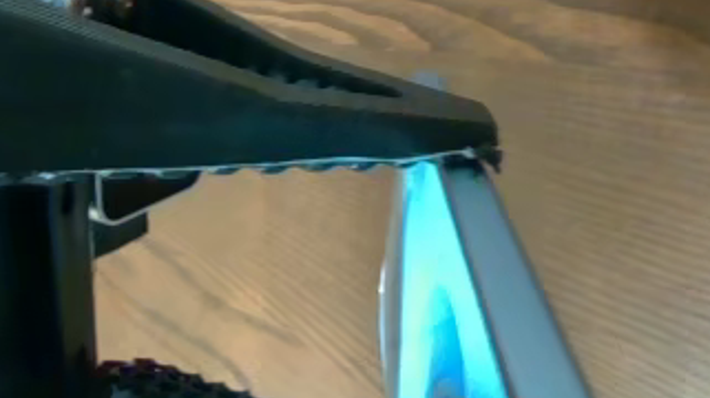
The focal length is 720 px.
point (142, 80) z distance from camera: 8.3 cm
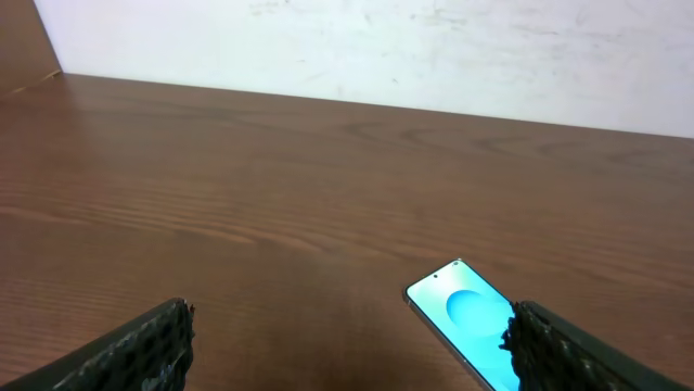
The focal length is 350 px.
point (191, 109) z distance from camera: 52.9 cm
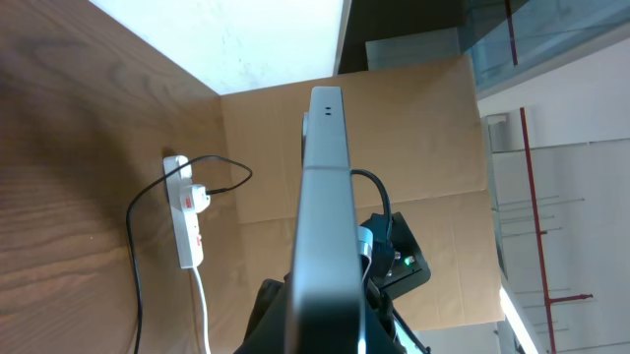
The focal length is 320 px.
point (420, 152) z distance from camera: 96.7 cm
